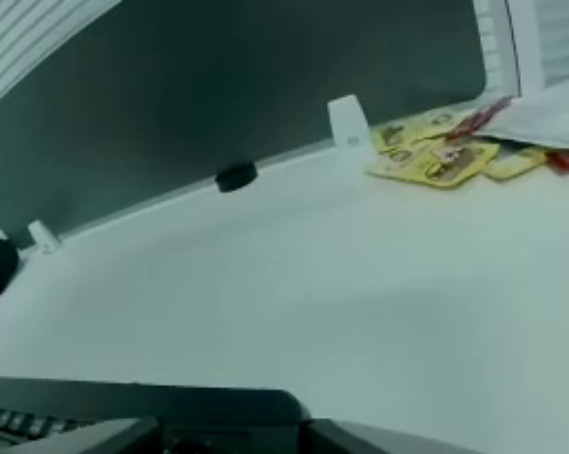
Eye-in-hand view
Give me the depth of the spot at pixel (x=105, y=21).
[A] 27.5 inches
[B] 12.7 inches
B
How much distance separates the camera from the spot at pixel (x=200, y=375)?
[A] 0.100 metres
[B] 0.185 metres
B
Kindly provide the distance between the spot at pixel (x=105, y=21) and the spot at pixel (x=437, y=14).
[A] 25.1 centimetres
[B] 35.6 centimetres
B
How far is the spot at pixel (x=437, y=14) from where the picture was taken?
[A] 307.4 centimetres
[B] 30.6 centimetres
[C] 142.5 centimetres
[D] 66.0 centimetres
B
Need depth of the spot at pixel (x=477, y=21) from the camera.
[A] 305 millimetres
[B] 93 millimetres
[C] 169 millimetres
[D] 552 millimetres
A
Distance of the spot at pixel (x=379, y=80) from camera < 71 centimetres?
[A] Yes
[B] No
A
